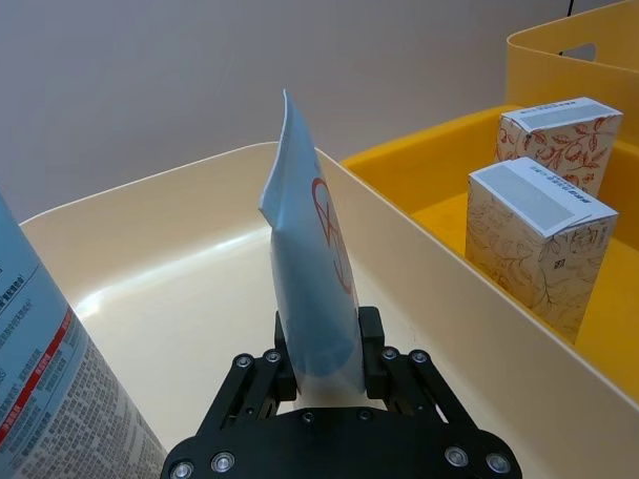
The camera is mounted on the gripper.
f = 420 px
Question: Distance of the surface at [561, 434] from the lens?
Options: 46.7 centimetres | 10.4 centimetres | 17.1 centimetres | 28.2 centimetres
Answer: 17.1 centimetres

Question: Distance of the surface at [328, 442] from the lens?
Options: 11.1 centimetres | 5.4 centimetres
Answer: 11.1 centimetres

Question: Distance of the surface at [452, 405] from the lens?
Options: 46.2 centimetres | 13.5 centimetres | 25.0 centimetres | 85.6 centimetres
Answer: 13.5 centimetres

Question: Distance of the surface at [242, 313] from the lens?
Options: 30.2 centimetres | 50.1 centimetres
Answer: 30.2 centimetres

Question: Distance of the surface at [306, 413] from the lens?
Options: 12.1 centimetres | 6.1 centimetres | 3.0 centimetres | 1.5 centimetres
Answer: 12.1 centimetres

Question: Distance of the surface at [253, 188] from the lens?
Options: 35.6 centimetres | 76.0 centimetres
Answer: 35.6 centimetres

